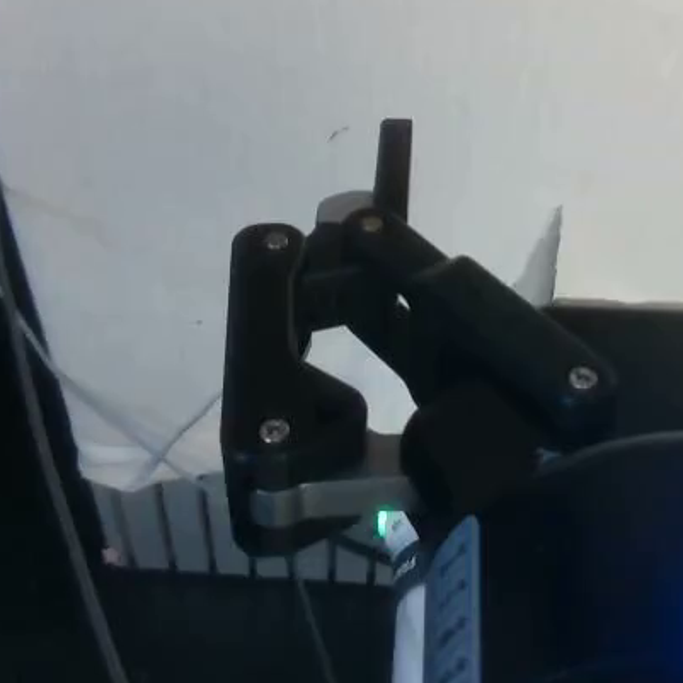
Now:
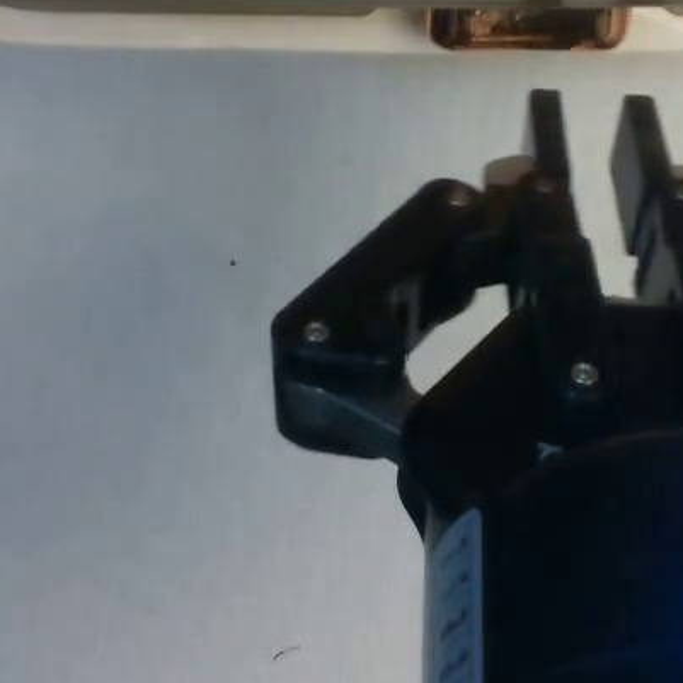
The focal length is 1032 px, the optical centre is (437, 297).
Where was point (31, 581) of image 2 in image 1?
[131, 77]
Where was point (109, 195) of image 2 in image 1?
out of view
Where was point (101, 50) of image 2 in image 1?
out of view
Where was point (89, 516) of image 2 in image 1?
[163, 15]
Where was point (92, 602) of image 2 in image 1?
[181, 93]
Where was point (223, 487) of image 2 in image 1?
out of view
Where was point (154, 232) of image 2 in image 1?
out of view
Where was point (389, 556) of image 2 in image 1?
[407, 39]
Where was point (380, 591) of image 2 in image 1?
[405, 73]
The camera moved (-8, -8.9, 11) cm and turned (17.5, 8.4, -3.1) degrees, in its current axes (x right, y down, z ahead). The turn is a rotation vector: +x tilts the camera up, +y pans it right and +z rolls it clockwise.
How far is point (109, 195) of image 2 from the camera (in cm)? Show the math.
Match in image 1: out of view, so can't triangulate
Depth by eye ≈ 40.5 cm
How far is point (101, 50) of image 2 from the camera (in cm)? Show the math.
Match in image 1: out of view, so can't triangulate
Depth by eye ≈ 37.9 cm
